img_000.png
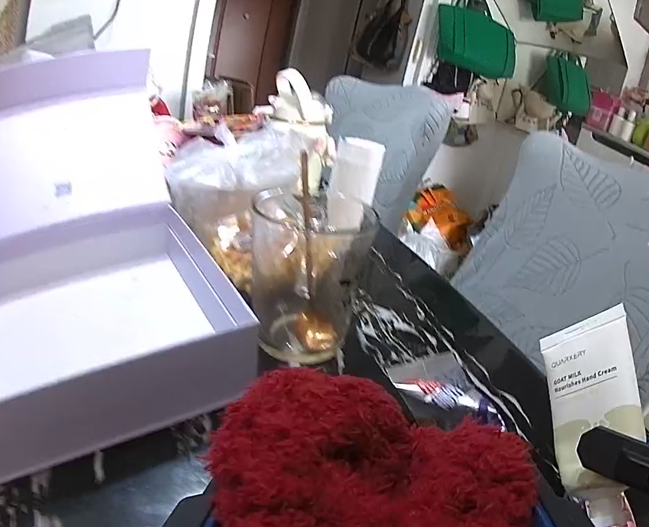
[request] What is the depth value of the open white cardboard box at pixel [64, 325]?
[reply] 0.294 m
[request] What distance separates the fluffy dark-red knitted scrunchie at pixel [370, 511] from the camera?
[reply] 0.071 m
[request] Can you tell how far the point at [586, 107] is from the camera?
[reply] 2.028 m
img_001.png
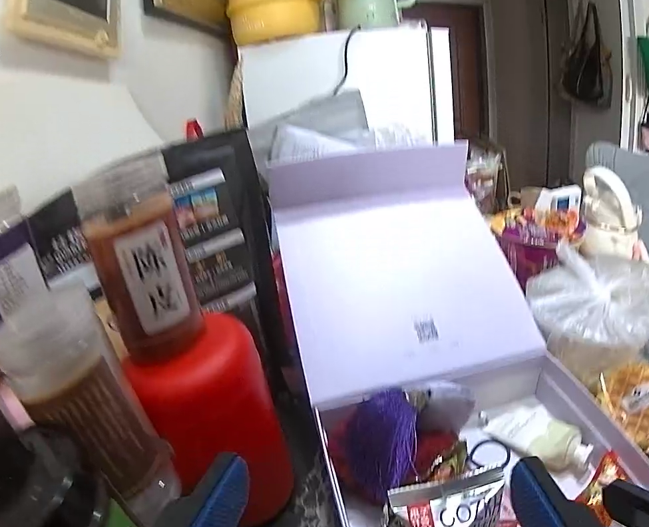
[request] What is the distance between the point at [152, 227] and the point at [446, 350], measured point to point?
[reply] 0.255 m
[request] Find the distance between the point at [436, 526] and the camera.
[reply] 0.180 m
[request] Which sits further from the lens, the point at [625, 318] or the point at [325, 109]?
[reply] the point at [325, 109]
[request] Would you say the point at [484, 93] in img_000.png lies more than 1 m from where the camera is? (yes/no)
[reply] yes
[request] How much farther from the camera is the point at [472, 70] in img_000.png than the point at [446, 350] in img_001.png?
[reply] 1.437 m
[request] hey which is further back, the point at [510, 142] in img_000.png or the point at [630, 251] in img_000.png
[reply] the point at [510, 142] in img_000.png
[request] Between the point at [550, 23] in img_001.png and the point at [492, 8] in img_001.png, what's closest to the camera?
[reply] the point at [550, 23] in img_001.png
